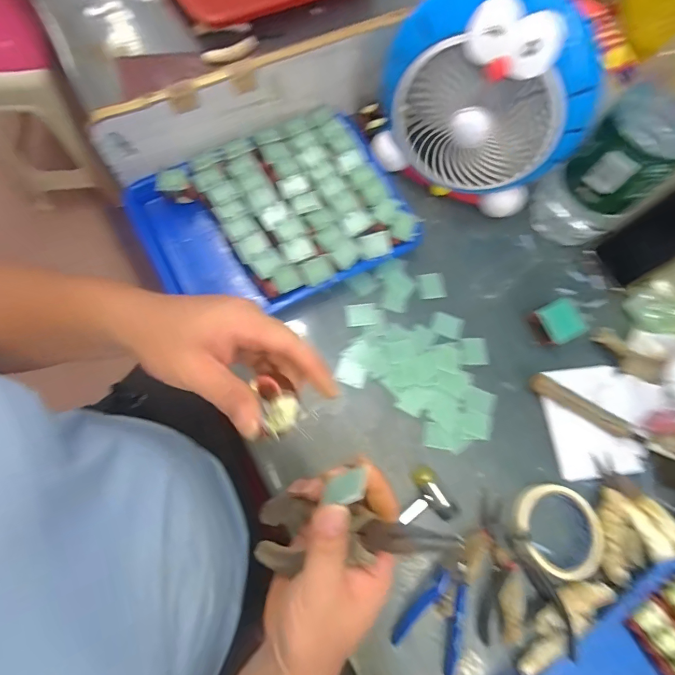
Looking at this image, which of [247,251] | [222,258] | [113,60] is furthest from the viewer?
[113,60]

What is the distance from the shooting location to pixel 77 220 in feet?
4.456

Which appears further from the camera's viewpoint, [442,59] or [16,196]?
[16,196]

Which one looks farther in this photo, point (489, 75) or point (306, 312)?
point (306, 312)

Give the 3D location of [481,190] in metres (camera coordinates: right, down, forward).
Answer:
(0.193, -0.198, 0.553)

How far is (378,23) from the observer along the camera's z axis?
1.743 ft

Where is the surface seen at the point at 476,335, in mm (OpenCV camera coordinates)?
(183, -3, 542)

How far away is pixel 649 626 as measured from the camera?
42.1 centimetres

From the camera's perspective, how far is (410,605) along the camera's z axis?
439 mm

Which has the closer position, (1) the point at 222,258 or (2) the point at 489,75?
(2) the point at 489,75

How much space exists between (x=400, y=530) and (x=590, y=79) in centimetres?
47.3

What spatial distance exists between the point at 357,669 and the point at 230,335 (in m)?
0.385

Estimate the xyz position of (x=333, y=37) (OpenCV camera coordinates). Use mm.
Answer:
(-6, -377, 517)

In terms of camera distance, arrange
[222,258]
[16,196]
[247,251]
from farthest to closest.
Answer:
[16,196], [222,258], [247,251]

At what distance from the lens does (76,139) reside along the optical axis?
3.645 feet

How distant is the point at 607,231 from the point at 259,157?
48.2 cm

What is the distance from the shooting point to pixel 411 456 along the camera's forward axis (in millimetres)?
492

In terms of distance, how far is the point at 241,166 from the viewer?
53.8 cm

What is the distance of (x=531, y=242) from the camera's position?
594mm

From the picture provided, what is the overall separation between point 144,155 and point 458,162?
39.9 cm

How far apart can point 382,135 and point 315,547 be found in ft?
1.692

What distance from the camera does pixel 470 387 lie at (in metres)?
0.522

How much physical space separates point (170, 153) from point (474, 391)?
1.635 feet
